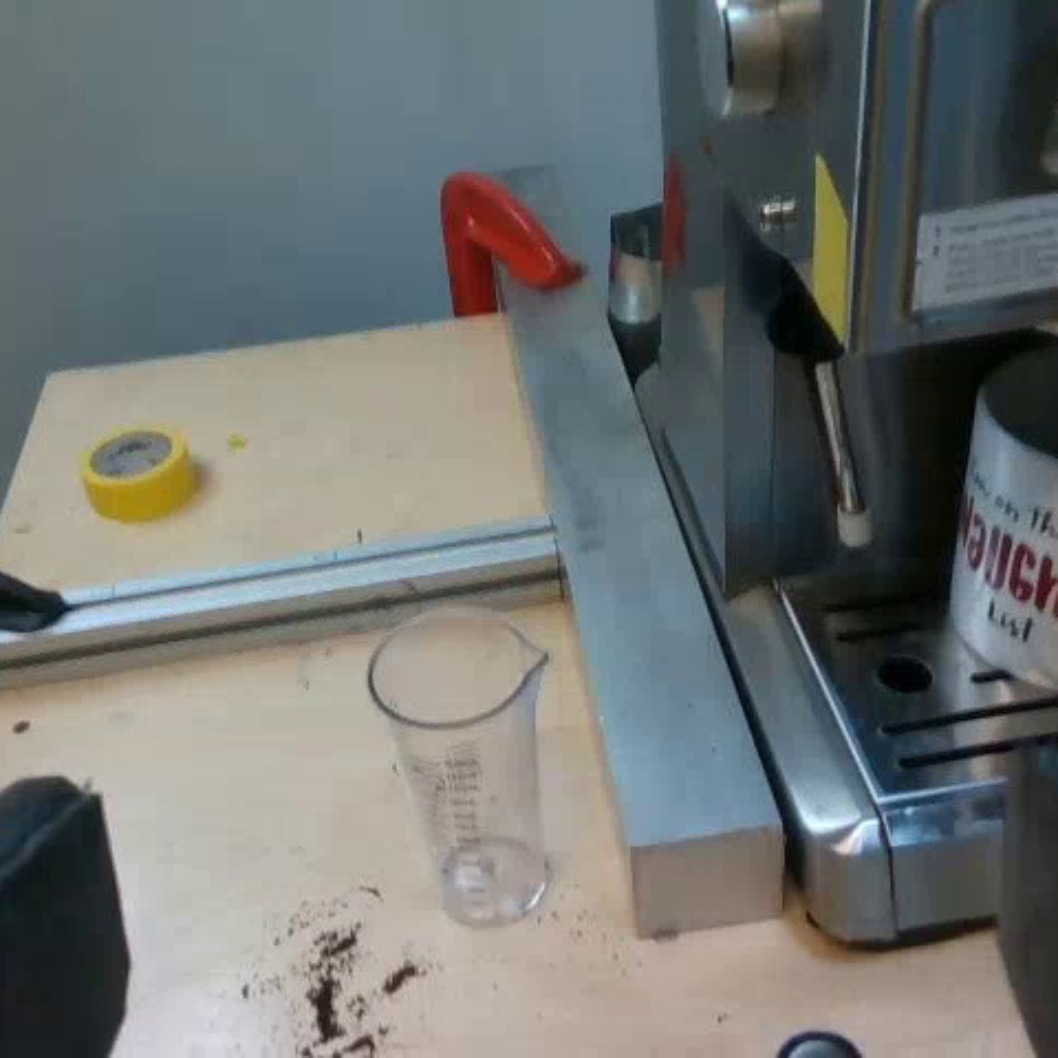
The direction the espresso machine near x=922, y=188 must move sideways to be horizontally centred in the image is left.
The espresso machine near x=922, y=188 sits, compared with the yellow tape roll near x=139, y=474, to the right in the photo.
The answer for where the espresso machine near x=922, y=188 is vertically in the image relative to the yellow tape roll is up.
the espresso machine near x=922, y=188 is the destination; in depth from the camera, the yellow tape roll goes closer
